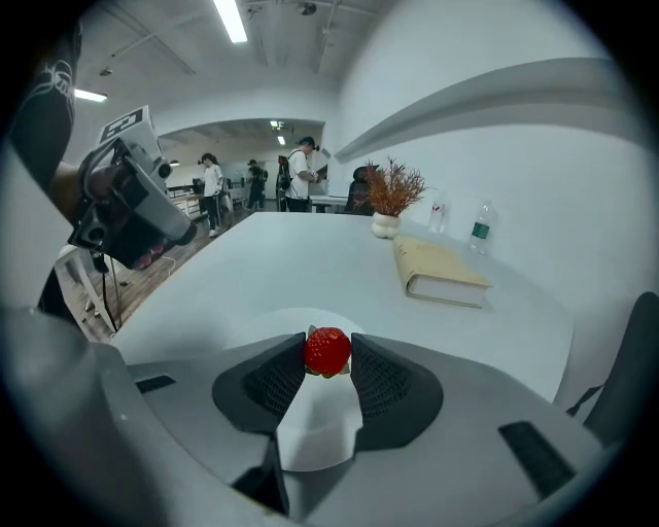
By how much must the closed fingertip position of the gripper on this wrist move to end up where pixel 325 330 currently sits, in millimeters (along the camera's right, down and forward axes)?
(4, -1, 4)

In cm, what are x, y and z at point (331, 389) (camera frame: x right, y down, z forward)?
(0.1, 10.4, 10.6)

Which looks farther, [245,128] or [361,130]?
[245,128]

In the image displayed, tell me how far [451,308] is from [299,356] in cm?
24.8

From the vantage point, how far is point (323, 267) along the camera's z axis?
1.011 ft

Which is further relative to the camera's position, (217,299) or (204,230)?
(204,230)

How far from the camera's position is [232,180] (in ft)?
12.464

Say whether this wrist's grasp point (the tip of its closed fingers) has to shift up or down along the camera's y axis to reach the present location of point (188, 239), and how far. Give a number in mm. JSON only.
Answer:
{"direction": "up", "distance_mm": 72}

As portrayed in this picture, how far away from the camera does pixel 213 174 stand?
231.1 cm

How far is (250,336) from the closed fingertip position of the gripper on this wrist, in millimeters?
88

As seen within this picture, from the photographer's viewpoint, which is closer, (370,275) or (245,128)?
(370,275)

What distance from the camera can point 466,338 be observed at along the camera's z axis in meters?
0.156

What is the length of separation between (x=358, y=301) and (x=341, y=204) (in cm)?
188.9

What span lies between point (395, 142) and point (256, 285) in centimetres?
146.5

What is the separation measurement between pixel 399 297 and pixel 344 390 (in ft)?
0.554

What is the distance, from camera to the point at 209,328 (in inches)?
5.85

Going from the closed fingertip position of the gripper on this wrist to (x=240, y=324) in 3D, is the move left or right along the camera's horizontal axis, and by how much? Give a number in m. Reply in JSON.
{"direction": "left", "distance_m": 0.100}

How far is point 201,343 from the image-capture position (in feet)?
0.424

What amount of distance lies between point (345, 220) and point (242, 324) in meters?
0.671

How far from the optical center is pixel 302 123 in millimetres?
2340

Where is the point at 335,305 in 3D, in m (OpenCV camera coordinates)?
(0.007, 0.061, 0.212)

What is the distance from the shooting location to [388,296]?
9.32 inches

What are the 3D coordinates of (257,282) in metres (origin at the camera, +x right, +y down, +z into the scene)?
(-0.119, 0.035, 0.243)

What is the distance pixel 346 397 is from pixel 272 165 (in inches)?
196.97

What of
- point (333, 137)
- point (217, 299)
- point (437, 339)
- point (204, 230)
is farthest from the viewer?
point (204, 230)

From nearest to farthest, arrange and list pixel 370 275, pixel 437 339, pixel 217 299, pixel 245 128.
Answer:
pixel 437 339 < pixel 217 299 < pixel 370 275 < pixel 245 128

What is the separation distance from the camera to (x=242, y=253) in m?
0.336
